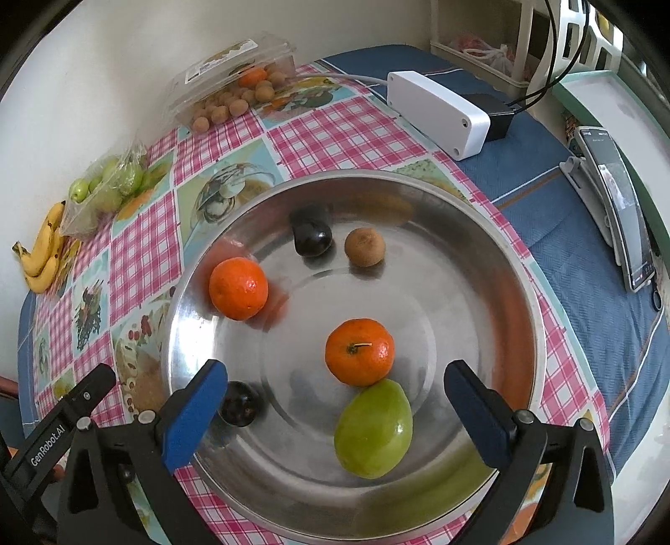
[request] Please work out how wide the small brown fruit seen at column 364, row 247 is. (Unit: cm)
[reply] Around 2.5cm
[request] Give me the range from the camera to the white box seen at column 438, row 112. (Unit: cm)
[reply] Around 17.1cm
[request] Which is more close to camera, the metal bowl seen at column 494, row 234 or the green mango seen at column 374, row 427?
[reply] The green mango
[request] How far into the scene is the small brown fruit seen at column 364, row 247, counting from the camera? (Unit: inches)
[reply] Around 6.2in
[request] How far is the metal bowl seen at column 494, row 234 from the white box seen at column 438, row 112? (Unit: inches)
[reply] Around 5.1in
